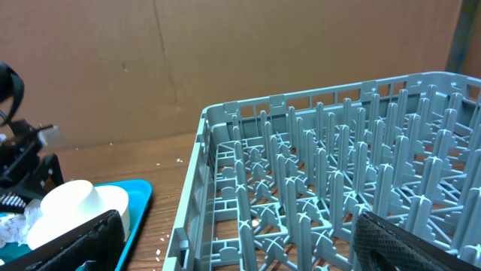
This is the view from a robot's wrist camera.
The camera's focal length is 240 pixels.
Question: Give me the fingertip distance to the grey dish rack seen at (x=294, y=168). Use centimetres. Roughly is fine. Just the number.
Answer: 32

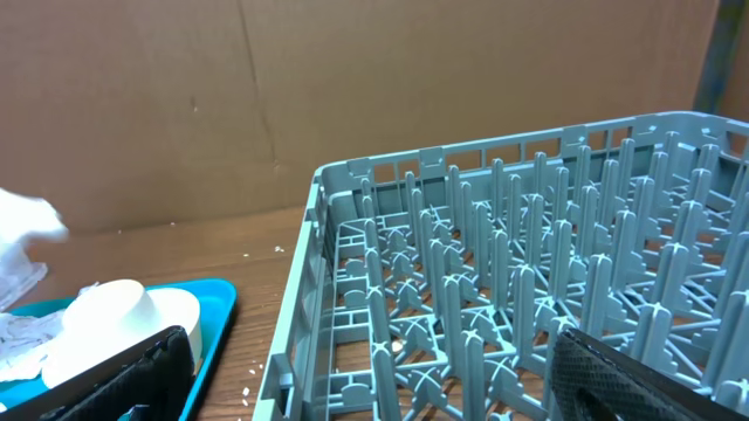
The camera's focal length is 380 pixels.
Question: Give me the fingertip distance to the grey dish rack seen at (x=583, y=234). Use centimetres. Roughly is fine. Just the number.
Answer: 35

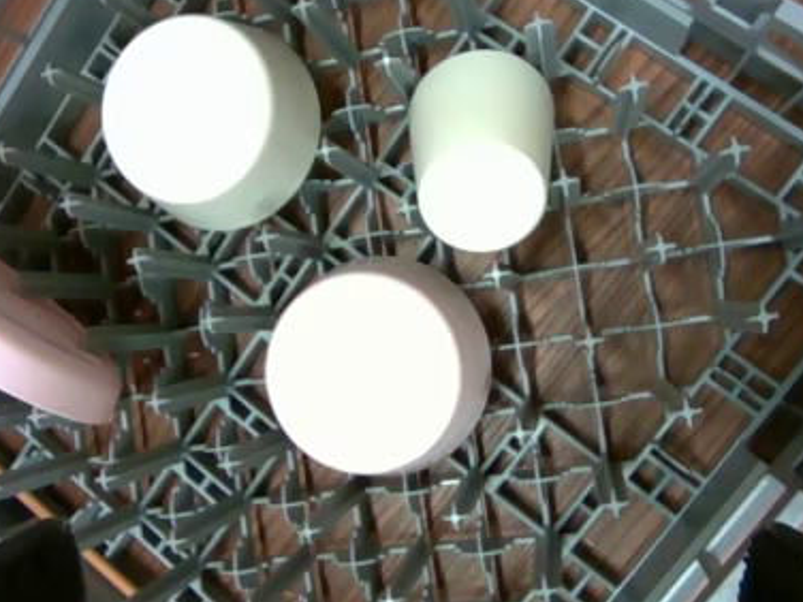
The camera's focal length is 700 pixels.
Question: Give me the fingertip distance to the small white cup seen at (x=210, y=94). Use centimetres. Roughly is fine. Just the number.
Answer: 31

